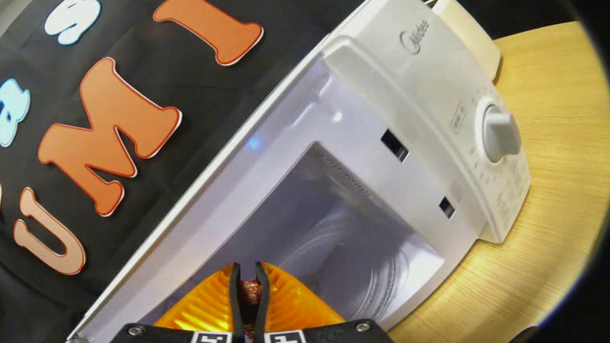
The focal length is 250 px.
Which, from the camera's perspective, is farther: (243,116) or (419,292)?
(243,116)

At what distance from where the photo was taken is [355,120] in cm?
12.1

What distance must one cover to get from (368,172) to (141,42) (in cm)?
60.6

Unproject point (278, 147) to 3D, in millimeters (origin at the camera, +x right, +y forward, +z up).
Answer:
(-12, 113, 12)

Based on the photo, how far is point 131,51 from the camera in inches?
16.08

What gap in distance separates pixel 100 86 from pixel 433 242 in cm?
67.8

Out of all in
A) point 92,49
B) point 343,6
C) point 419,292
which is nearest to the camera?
point 419,292

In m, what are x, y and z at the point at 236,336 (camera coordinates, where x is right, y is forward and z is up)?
(-0.019, 0.066, -0.066)

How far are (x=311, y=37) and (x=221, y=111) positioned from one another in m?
0.313

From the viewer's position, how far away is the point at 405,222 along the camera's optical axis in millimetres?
151

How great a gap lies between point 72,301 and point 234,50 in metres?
0.922

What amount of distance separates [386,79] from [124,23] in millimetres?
668

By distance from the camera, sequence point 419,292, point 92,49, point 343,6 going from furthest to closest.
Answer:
1. point 343,6
2. point 92,49
3. point 419,292

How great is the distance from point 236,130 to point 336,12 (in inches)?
18.37

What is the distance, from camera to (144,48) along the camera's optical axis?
419mm

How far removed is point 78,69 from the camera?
0.367 meters

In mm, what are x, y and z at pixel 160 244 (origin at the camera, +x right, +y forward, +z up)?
(-67, 99, -42)

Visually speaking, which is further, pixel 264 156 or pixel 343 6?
pixel 343 6

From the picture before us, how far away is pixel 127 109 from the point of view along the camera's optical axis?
1.407ft

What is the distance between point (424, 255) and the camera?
0.638ft

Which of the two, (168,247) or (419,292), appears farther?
(419,292)

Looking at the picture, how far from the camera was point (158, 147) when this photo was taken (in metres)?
0.464

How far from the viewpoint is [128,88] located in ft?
1.387
